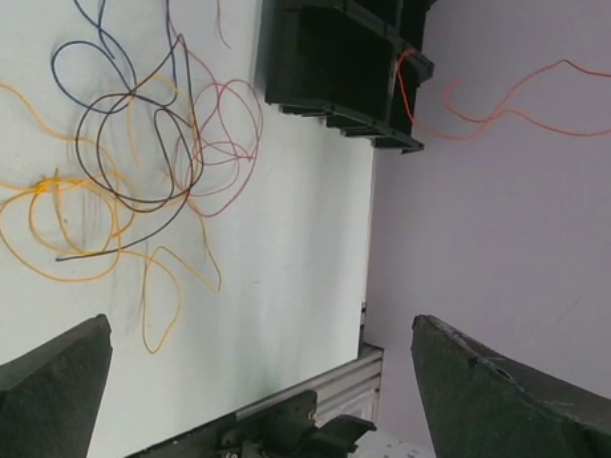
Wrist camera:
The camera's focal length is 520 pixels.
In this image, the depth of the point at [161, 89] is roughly 508 mm.
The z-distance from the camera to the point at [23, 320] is 416 mm.
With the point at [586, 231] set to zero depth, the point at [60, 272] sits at -316 mm.
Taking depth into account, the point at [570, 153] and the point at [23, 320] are 726 mm apart.
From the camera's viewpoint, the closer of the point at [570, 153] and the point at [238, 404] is the point at [238, 404].
